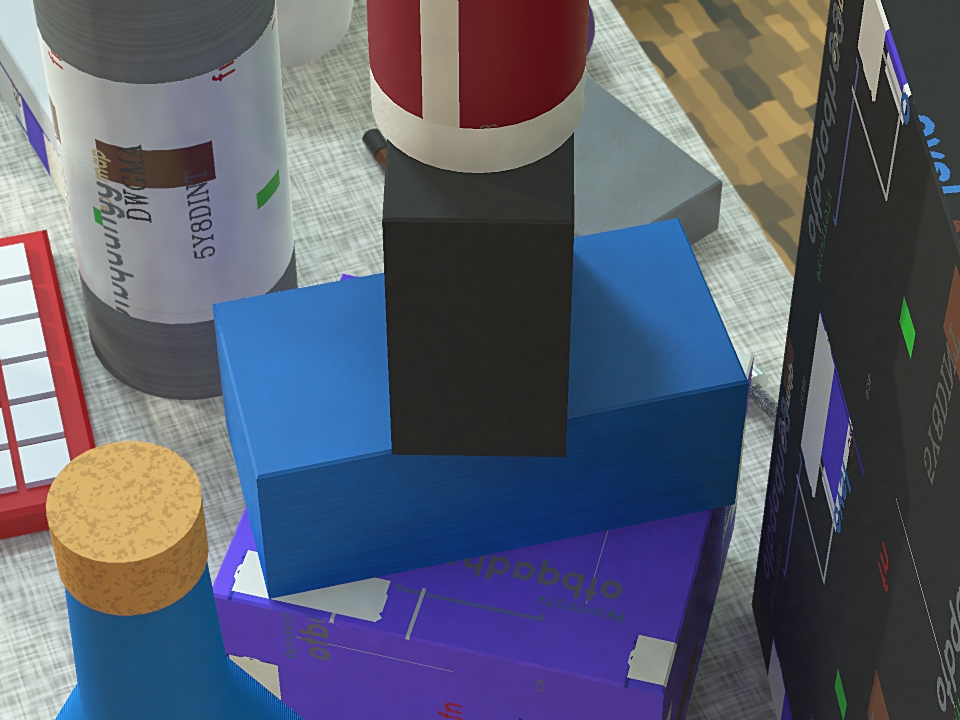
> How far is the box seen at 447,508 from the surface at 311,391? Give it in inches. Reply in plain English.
Somewhere around 2.0 inches.
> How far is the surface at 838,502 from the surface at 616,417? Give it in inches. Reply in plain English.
Somewhere around 2.5 inches.
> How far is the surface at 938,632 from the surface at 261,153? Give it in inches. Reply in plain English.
Somewhere around 13.0 inches.
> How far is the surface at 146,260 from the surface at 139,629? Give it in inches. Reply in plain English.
Somewhere around 14.4 inches.
